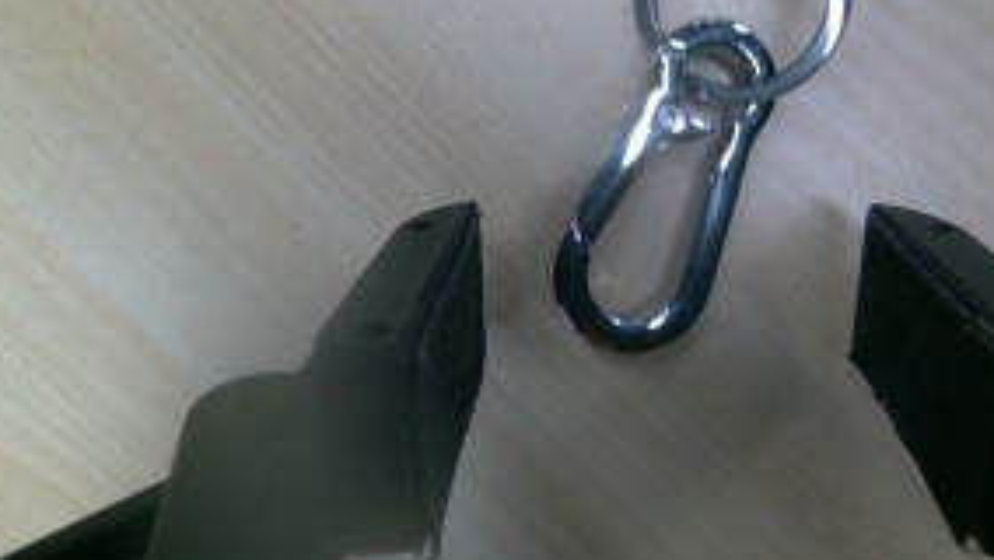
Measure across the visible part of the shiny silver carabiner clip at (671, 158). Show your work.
True size ~ 4.9 cm
Edges: (609, 344), (717, 22)
Size in pixels = sqrt((717 - 609)**2 + (344 - 22)**2) = 340 px
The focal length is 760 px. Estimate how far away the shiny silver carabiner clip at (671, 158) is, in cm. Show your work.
Distance = focal length * true size / size in pixels = 760 * 4.9 / 340 = 11.0 cm
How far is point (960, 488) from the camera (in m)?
0.074
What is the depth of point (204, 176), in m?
0.114
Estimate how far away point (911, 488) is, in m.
0.117
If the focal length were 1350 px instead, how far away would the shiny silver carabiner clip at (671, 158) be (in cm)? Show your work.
Distance = focal length * true size / size in pixels = 1350 * 4.9 / 340 = 19.5 cm
